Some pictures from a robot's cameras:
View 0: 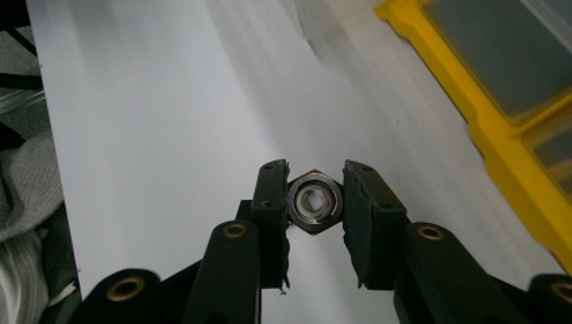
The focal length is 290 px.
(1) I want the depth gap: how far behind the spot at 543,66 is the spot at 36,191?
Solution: about 19.2 centimetres
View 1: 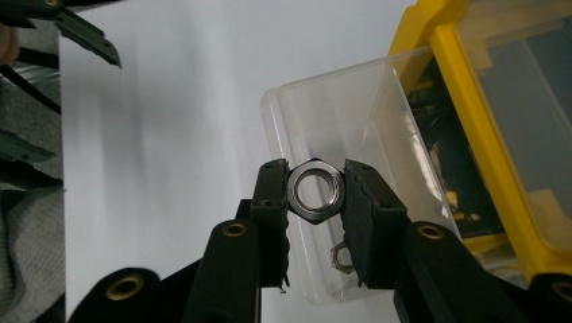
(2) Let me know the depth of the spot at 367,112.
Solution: about 21.5 centimetres
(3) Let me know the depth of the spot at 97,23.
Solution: about 32.8 centimetres
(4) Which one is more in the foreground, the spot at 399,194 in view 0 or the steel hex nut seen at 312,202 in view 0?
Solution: the steel hex nut seen at 312,202 in view 0
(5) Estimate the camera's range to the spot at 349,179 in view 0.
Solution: about 9.4 centimetres
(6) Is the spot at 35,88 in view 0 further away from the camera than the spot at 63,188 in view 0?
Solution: yes
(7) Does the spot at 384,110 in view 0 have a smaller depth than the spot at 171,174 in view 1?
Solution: yes
